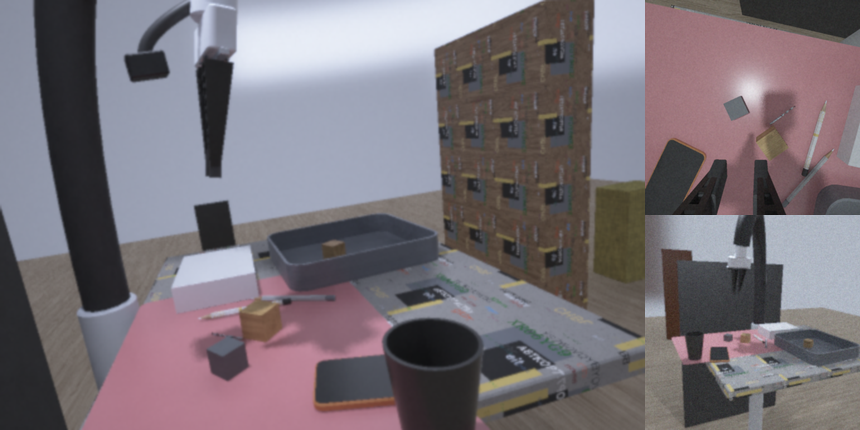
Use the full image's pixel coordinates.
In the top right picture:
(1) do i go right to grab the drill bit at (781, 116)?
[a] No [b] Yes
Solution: b
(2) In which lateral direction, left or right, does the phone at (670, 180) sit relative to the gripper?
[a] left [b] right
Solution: a
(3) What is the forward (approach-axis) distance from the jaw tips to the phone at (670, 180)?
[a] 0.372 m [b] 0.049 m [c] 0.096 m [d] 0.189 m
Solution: d
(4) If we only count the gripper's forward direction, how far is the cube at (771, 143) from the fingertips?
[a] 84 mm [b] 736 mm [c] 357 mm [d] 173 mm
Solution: d
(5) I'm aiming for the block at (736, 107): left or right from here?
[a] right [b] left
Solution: b
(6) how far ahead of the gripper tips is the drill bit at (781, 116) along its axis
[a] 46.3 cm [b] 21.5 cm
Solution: b
